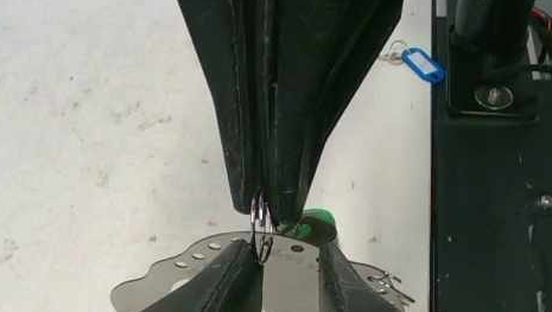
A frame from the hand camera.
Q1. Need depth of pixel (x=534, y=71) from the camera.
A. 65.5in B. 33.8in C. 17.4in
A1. C

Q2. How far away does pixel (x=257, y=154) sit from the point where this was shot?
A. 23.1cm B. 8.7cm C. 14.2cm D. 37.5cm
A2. C

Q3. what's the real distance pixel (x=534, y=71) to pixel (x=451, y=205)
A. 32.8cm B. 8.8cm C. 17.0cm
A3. C

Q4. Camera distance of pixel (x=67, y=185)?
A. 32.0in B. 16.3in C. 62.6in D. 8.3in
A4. B

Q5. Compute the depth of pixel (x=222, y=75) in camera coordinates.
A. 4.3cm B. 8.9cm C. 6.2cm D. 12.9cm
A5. D

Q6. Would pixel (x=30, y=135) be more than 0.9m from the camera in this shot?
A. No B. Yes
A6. A

